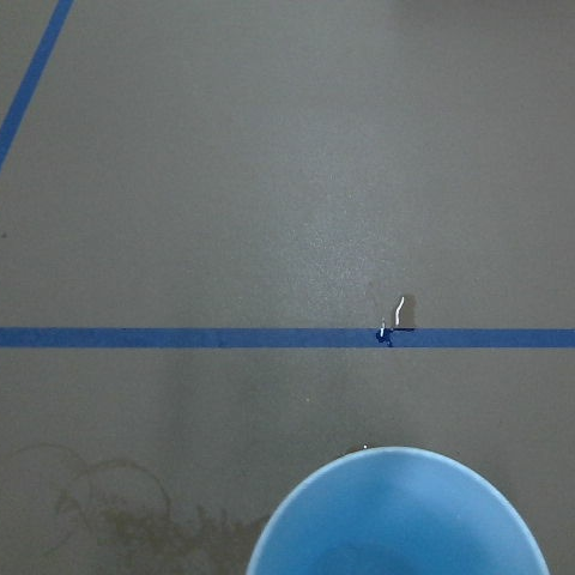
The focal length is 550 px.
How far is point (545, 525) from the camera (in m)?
0.222
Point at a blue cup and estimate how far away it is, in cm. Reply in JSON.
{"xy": [385, 509], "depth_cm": 17.6}
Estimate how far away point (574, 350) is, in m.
0.264
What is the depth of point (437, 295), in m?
0.276
